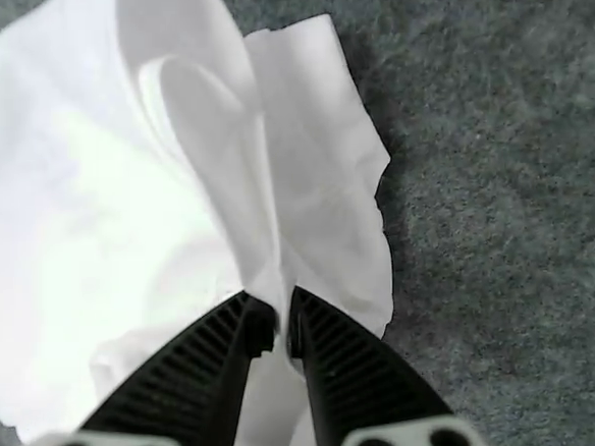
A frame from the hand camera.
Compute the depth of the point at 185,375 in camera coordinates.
9.4 centimetres
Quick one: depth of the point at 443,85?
16.2 centimetres
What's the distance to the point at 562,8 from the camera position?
15.4 centimetres
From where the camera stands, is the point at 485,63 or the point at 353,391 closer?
the point at 353,391
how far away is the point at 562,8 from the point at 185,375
16.1 centimetres
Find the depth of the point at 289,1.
15.3 centimetres
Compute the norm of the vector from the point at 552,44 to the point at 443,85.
3.8 centimetres
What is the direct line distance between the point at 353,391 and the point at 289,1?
12.3 centimetres
